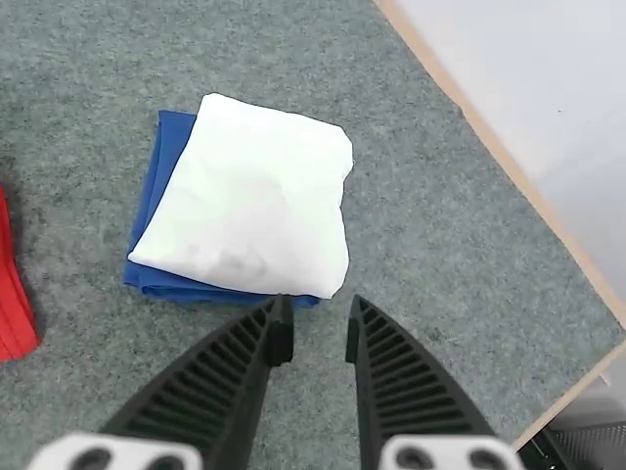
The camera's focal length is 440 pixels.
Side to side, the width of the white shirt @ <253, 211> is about 12.1 centimetres.
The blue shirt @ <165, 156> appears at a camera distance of 31.0 centimetres.
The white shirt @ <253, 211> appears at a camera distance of 29.5 centimetres.
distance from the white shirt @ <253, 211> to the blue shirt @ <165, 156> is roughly 7.5 centimetres
